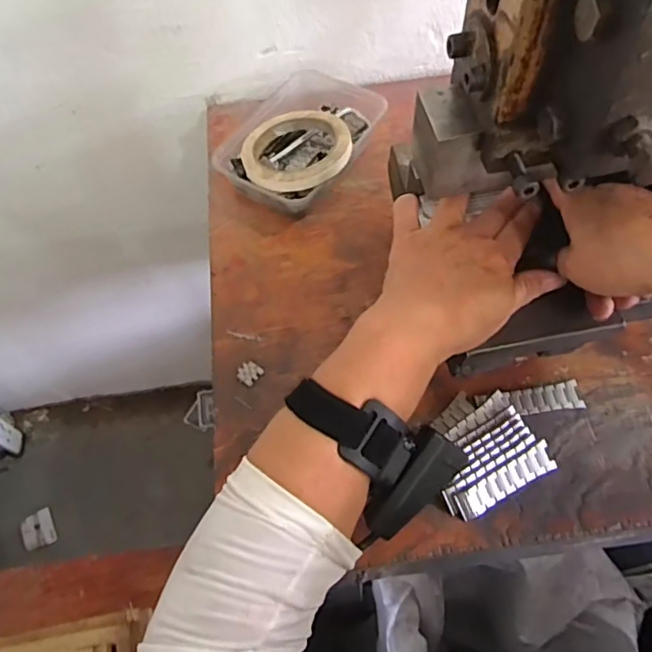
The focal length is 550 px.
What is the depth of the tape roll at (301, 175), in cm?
51.6
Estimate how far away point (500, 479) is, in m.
0.386
